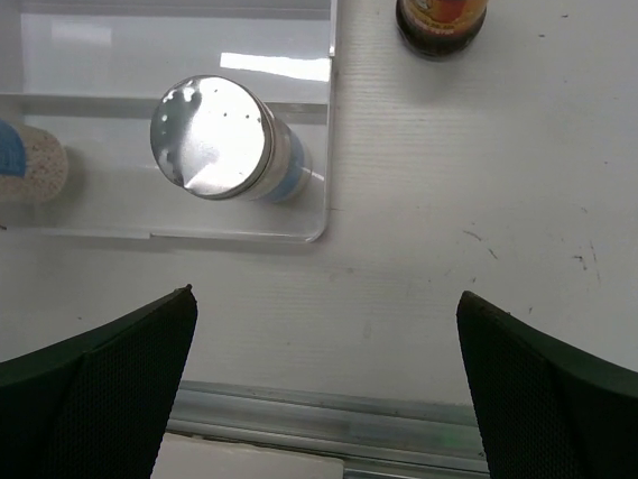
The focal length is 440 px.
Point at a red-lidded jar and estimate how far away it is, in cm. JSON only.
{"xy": [441, 10], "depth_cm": 26.6}
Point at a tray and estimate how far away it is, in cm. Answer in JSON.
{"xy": [85, 54], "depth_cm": 35.8}
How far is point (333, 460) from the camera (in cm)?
37.3
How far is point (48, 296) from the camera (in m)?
0.387
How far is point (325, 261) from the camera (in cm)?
36.4
